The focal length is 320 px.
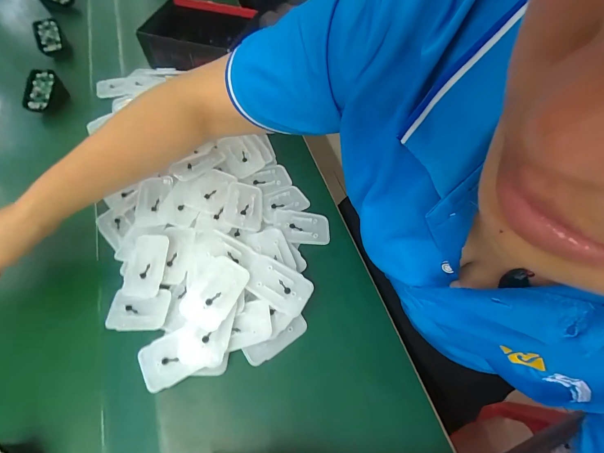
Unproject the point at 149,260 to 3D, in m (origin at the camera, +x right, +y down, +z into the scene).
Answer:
(-0.167, 0.038, 0.351)

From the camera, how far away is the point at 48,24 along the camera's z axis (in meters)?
0.572

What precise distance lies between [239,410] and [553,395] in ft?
0.848

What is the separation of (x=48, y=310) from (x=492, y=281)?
1.561ft

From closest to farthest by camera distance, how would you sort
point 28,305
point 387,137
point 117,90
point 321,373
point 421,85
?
point 421,85, point 387,137, point 321,373, point 28,305, point 117,90

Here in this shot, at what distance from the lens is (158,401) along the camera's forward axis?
0.982 ft

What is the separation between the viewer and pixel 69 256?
395mm

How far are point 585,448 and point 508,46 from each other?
0.875ft

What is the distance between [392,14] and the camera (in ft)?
0.624

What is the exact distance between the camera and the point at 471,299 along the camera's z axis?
0.709 feet

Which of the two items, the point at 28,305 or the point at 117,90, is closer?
the point at 28,305

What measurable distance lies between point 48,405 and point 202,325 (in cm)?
21.1

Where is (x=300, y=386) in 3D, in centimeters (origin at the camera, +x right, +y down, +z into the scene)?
(-0.1, 15.6, 31.1)

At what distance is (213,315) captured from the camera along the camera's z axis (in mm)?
311

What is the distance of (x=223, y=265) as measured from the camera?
33.2 centimetres

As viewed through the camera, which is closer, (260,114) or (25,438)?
(260,114)

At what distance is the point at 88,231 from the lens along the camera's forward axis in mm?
396

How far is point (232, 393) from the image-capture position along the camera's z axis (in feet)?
0.999

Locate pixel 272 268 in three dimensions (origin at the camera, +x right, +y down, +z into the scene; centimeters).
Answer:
(-3.1, 4.5, 33.7)

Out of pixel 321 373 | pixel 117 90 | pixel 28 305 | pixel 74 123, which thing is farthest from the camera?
pixel 74 123

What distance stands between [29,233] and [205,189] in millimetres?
171

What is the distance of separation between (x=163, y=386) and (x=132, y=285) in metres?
0.110

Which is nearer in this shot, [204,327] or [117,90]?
[204,327]
